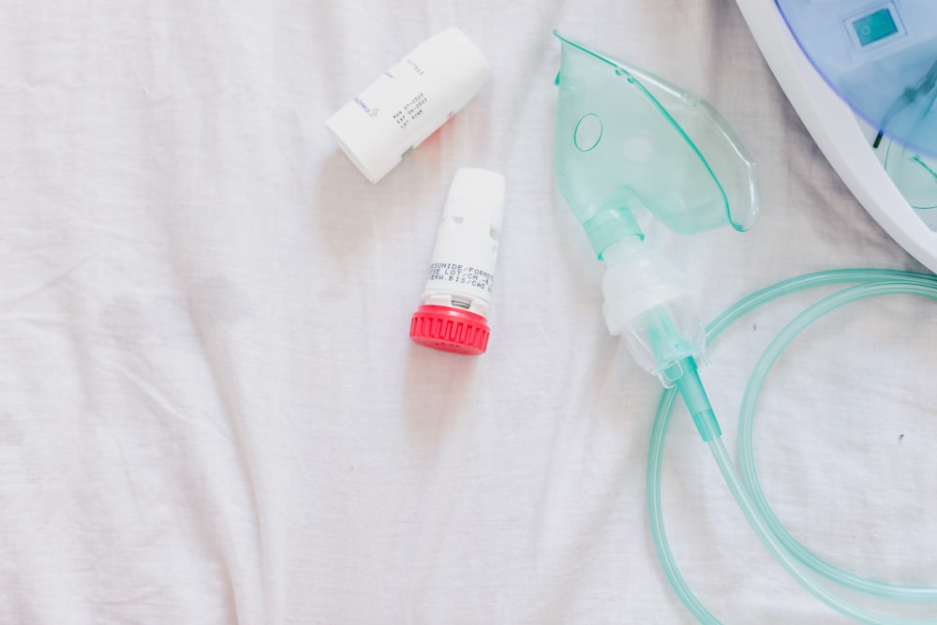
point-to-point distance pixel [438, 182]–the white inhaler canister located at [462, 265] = 5.1 cm.
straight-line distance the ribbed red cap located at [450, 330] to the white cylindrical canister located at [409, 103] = 10.5 cm.
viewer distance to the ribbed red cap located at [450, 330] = 50.8 cm.
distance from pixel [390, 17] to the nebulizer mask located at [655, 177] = 14.8 cm.
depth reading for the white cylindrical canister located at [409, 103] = 52.4 cm.
